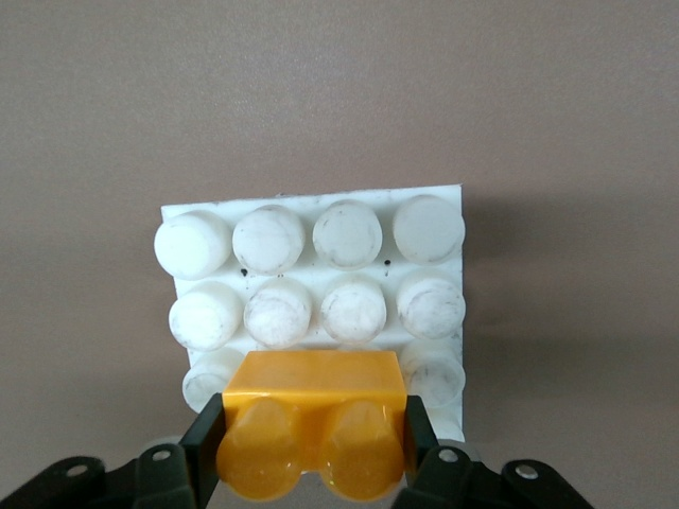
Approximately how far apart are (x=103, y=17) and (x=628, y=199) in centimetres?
22.9

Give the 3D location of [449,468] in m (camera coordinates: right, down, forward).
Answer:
(0.028, 0.055, 0.107)

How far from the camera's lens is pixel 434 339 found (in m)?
0.174

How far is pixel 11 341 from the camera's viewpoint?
0.656 feet

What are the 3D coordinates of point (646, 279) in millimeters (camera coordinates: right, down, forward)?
(135, 9, 181)

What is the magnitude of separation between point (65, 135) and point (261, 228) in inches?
3.84

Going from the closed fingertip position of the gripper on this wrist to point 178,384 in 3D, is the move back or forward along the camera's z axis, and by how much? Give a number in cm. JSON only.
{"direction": "forward", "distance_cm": 3.9}

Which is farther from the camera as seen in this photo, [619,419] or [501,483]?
[619,419]

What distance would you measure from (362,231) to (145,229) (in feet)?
0.329

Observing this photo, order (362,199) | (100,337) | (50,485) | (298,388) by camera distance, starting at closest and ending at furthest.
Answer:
(50,485), (298,388), (362,199), (100,337)

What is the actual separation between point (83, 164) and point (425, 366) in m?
0.170

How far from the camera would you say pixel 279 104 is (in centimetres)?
16.9

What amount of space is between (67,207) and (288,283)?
0.350ft

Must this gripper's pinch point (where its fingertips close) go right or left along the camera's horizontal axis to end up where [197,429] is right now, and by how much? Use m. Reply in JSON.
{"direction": "left", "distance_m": 0.035}

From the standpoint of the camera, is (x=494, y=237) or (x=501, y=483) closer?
(x=501, y=483)

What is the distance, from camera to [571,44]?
15.9 cm

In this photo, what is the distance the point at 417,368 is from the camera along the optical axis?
0.169 m

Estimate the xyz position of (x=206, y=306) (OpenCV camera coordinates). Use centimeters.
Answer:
(-5.6, 2.0, 16.9)

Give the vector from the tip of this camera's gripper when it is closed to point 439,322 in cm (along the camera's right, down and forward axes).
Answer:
(4.9, -3.7, 0.1)

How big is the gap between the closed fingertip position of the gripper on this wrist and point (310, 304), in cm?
4.4

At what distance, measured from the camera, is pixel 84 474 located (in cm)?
10.2

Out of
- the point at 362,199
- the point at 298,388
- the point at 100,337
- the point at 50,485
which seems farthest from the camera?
the point at 100,337

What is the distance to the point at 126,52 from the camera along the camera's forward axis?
165mm

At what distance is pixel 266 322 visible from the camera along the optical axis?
0.168 m

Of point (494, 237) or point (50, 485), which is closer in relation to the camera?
point (50, 485)

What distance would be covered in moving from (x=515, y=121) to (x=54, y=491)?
0.626ft

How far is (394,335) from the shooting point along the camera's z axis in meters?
0.175
